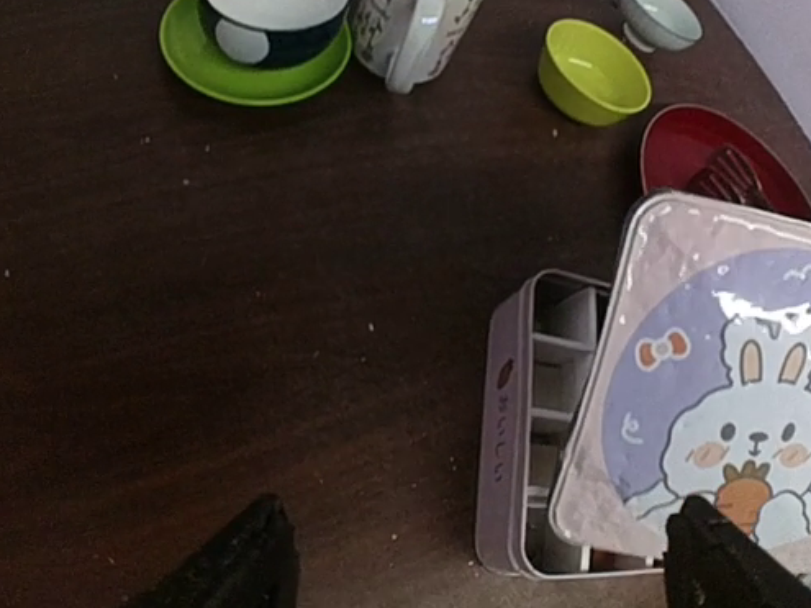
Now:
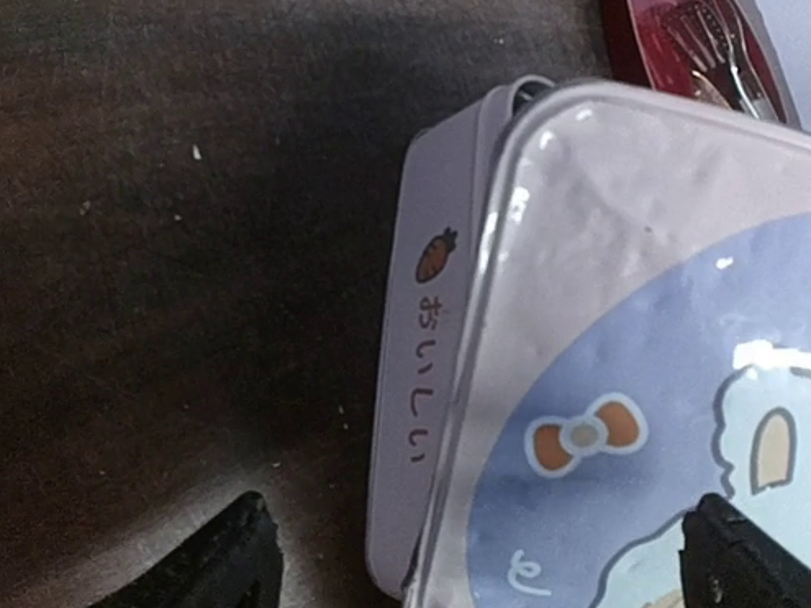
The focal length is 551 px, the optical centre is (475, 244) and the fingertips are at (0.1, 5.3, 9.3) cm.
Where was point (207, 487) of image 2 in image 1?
[376, 493]
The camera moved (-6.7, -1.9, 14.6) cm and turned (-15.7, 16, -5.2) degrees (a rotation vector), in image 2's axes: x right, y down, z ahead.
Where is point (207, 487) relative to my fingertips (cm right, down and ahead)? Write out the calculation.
Match in image 1: (376, 493)
Lens distortion: noticeable, but triangulation still works here
With the camera's turn undone = (376, 493) rotated by (15.7, -16, 5.2) degrees = (203, 325)
Shift in y = 325 − 487 = -162 px
Pixels from centre = 325 − 244 = 81 px
Depth = (focal length × move down − pixels from centre × move ahead) ÷ shift = (551 × (-1.9) − 81 × 14.6) ÷ (-162) = (-1046.9 − 1182.6) ÷ (-162) = -2229.5 ÷ (-162) = 13.8 cm
Right of the camera ≈ -7.9 cm
Down from the camera ≈ 7.1 cm
Offset = (right, down, depth) − fingertips = (-7.9, 7.1, 13.8) − (0.1, 5.3, 9.3) = (-8.0, 1.8, 4.5) cm
Between the fingers? no
